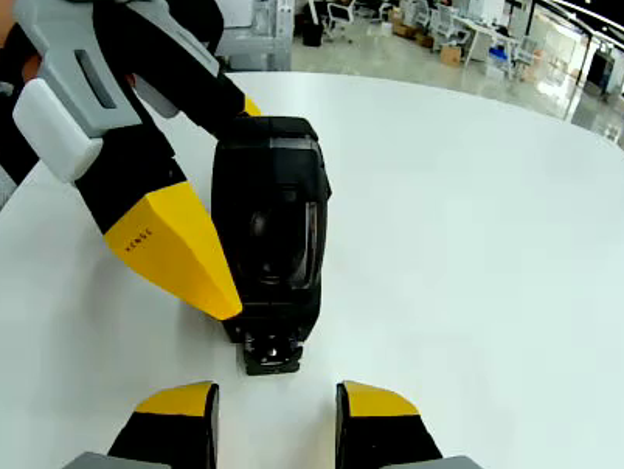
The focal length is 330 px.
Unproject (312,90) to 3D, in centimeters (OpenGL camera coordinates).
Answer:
(0.4, 19.2, -41.2)

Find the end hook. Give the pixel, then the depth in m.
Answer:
(273,362), 0.134 m

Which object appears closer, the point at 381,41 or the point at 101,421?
the point at 101,421

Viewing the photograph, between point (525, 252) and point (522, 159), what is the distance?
195 mm

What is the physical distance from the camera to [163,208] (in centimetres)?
8.5

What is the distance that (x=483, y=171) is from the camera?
0.305 metres

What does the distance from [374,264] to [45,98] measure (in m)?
0.185

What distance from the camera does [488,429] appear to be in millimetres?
127

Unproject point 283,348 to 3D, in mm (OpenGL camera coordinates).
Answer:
(-12, -49, -134)

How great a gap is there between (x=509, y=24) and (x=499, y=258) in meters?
5.918

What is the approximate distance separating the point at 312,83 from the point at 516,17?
18.752ft

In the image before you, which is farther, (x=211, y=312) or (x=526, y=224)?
(x=526, y=224)

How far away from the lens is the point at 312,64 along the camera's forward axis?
2.891m

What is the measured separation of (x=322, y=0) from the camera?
3495 millimetres

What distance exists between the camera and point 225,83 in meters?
0.160

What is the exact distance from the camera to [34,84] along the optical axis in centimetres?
5.8

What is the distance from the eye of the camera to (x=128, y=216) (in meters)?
0.082

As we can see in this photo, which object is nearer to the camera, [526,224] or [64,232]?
[64,232]
